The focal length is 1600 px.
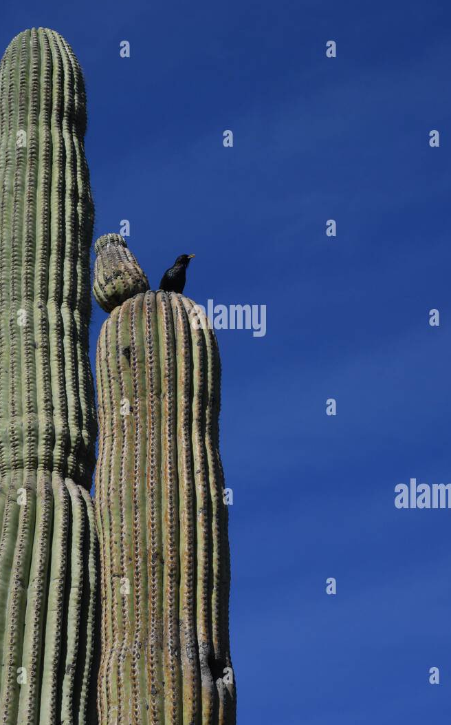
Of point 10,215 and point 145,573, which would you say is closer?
point 145,573

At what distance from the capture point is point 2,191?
14.2 m

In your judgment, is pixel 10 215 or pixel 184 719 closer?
pixel 184 719

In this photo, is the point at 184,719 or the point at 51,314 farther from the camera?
the point at 51,314

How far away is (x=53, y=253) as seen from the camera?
13.8m

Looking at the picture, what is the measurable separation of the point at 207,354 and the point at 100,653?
8.12 ft

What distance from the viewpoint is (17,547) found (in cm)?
1221

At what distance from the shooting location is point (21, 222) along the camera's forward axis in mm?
13917

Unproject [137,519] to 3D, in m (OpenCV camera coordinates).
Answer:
(-0.66, 1.18, 12.05)

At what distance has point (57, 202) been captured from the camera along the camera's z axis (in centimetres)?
1413

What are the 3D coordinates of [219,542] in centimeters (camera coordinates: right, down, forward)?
(-4, 136, 1214)

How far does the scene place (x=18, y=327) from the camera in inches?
524

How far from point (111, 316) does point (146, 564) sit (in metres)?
2.20

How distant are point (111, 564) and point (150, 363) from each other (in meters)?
1.59

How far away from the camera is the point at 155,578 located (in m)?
11.8

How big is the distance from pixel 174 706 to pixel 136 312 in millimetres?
3193

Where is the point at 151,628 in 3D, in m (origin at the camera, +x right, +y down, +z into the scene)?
(-0.54, 1.93, 11.68)

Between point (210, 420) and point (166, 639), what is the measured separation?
186 cm

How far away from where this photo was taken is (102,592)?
482 inches

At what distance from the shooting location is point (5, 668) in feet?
38.5

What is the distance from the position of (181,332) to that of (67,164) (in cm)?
260
